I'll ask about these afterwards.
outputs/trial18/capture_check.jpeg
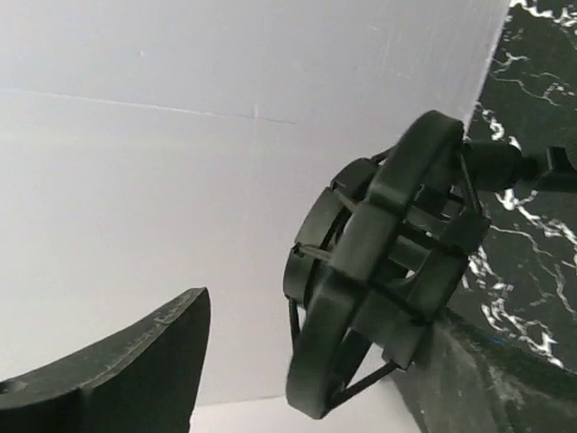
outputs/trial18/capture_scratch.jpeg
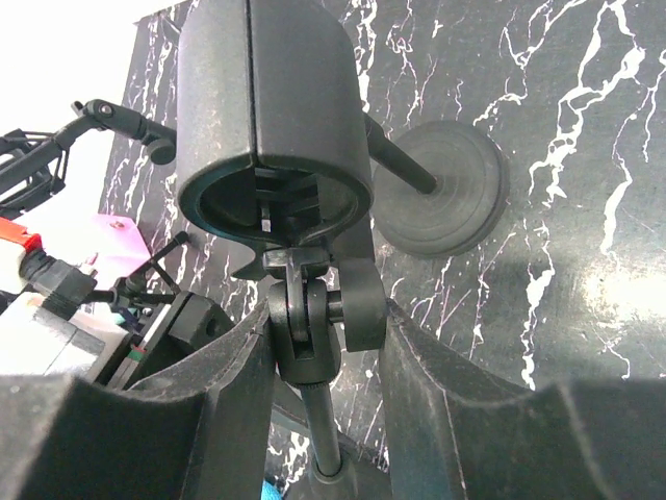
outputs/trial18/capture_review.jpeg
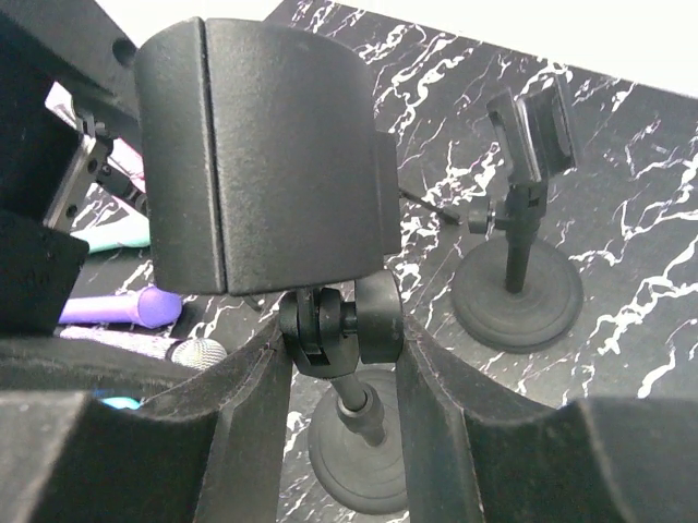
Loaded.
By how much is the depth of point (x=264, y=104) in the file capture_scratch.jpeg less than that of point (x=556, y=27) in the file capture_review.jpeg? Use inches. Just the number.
15.3
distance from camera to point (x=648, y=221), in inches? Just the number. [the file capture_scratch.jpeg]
10.0
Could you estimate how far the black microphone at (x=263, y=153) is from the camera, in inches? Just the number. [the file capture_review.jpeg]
3.4
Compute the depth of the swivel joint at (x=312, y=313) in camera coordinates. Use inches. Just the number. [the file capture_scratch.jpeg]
5.0
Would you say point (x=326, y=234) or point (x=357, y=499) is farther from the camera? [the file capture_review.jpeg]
point (x=357, y=499)
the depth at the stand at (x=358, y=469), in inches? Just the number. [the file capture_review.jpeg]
13.7
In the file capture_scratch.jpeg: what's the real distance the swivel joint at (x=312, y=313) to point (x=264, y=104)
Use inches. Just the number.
2.5
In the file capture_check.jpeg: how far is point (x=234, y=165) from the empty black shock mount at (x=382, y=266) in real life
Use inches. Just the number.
15.2
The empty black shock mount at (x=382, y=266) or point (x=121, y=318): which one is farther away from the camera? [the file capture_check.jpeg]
point (x=121, y=318)
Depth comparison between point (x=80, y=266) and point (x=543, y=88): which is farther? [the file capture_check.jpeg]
point (x=80, y=266)
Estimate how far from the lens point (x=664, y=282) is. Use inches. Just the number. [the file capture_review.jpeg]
14.4
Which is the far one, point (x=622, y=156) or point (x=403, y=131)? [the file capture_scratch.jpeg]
point (x=403, y=131)
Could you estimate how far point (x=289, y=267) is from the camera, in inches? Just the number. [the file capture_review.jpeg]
3.5
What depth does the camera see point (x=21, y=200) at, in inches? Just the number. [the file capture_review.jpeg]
5.6
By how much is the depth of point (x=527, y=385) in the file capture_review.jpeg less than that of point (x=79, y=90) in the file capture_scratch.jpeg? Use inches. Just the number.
13.8
